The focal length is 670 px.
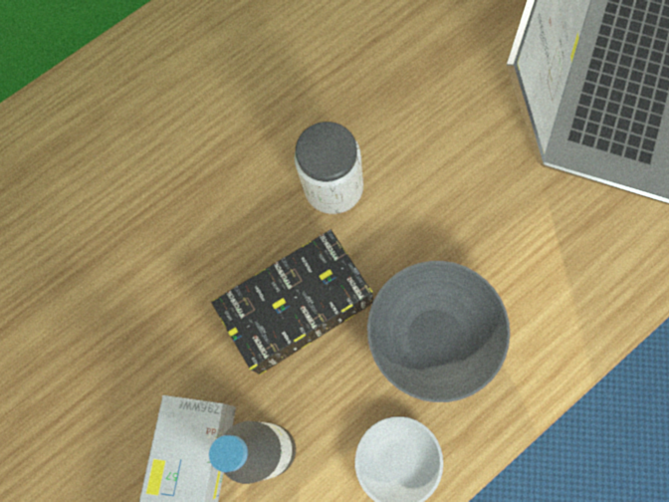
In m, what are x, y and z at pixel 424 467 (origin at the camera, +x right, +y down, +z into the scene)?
(0.105, 0.253, 0.772)

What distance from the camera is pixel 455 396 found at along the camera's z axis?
0.748 meters

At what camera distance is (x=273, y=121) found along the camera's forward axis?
91.9cm

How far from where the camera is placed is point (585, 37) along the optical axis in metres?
0.906

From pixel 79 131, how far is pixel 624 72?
2.465 feet

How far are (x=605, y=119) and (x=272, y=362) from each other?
0.539m

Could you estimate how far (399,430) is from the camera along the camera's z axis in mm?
783

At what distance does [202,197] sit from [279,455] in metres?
0.374

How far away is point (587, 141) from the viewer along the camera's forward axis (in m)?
0.862

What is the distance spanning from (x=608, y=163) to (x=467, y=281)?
0.256m

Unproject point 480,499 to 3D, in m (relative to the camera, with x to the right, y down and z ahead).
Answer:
(0.330, 0.563, 1.489)

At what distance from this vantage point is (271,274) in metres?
0.790

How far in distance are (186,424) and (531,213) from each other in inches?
19.51

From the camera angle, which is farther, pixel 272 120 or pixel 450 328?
pixel 272 120

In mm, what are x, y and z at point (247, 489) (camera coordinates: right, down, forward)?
(-102, 280, 788)

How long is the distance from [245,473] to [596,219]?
1.761ft

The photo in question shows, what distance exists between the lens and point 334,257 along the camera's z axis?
790mm

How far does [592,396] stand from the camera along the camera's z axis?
60.25 inches

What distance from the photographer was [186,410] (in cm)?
75.2
